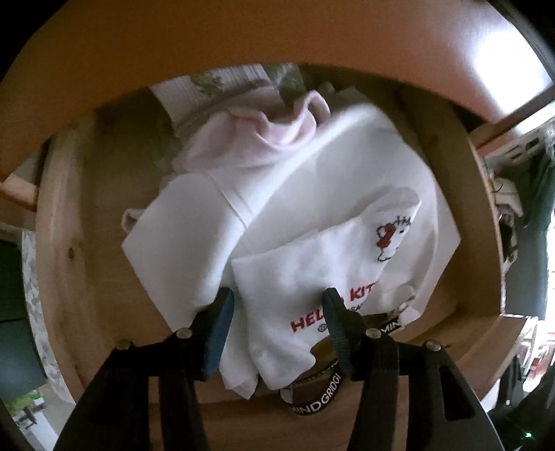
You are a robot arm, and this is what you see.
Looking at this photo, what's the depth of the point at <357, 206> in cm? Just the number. 11.6
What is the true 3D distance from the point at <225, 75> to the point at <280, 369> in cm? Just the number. 19.4
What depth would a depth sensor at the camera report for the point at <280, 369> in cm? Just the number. 11.8
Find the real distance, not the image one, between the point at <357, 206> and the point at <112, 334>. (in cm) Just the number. 20.5
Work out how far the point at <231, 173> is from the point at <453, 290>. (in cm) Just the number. 23.6
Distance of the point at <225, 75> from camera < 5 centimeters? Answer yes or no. No
